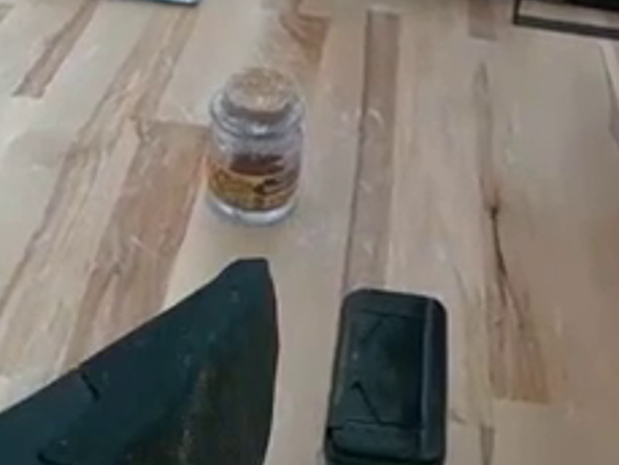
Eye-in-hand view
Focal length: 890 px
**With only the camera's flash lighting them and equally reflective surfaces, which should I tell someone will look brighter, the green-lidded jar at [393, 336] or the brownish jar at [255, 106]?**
The green-lidded jar.

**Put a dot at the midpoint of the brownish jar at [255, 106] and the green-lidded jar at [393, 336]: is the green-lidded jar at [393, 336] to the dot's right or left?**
Right.

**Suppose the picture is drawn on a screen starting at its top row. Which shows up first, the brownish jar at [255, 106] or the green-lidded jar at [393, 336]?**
The brownish jar.

